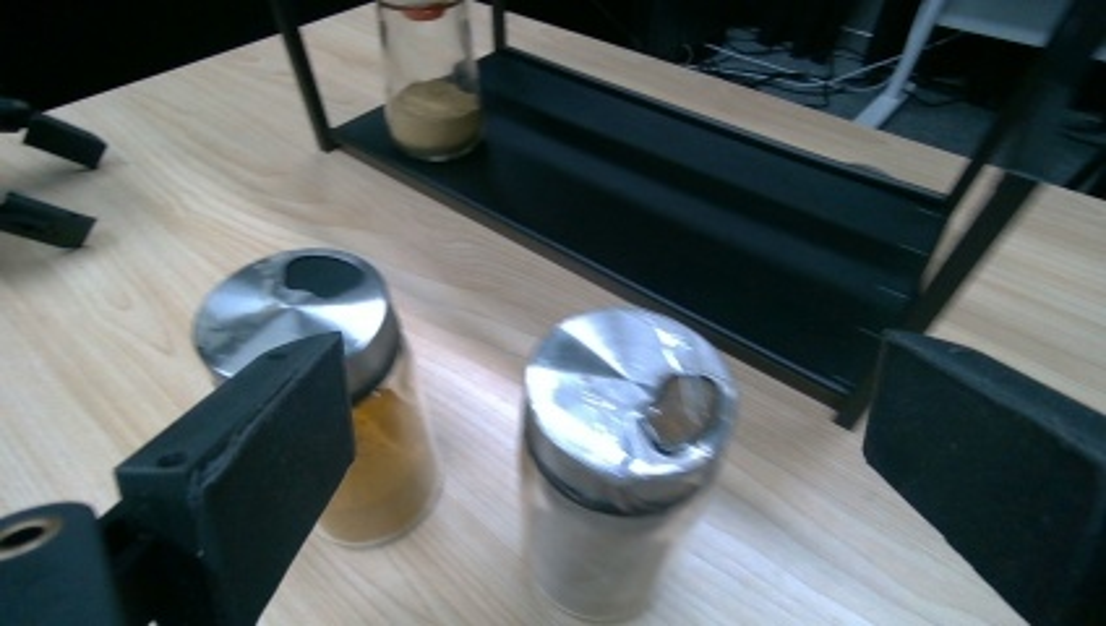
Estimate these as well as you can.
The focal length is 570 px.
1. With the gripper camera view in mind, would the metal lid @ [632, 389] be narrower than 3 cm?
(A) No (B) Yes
A
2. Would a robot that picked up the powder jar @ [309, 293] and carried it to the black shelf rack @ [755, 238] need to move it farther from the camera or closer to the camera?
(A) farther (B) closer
A
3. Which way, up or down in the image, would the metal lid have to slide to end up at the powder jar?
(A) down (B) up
B
